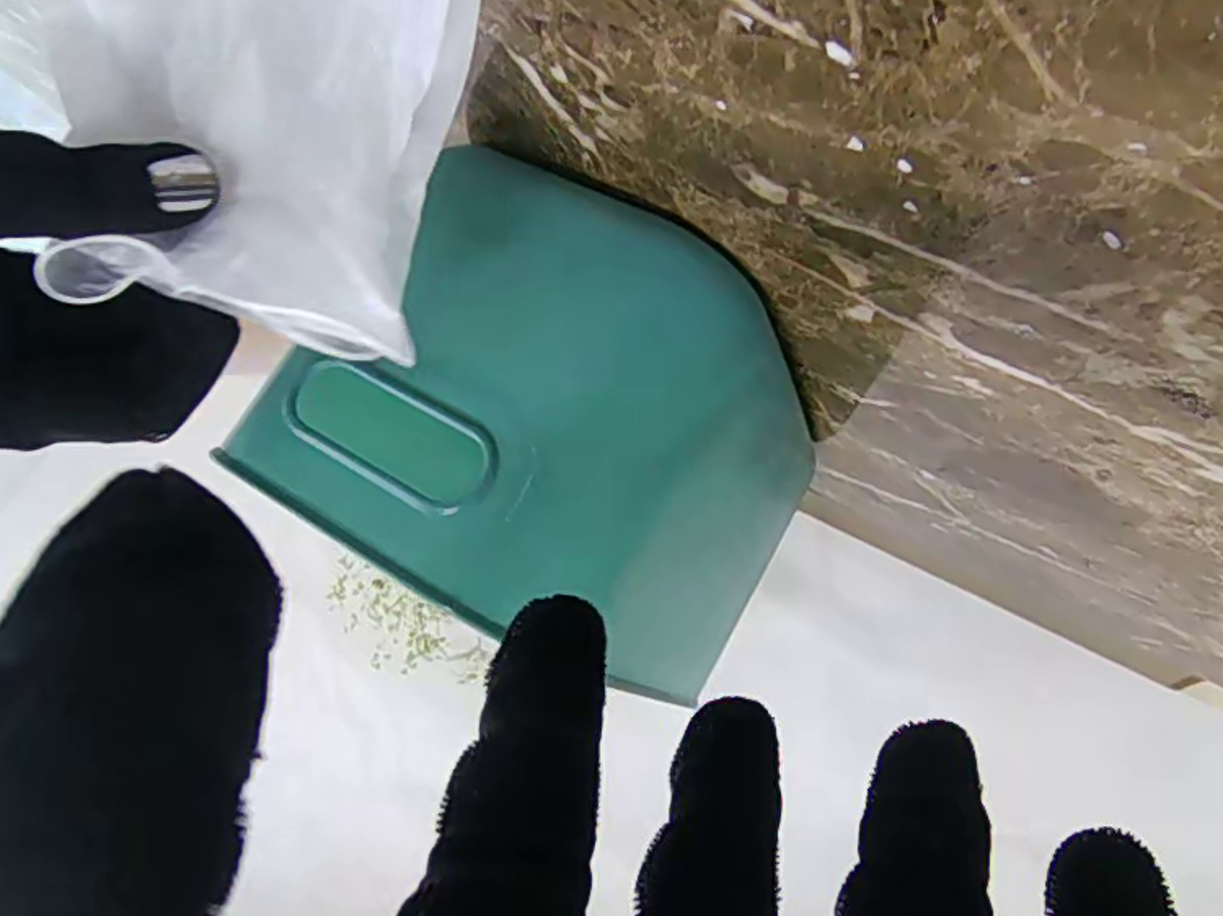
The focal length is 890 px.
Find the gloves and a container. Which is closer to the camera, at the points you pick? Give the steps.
Gloves: pixel (7, 188), depth ≈ 21.0 cm
Container: pixel (550, 427), depth ≈ 27.4 cm
Comparison: 21.0 < 27.4
Closer to the camera: gloves
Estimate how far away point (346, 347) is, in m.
0.27
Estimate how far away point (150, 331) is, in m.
0.27
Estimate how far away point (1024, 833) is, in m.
0.54
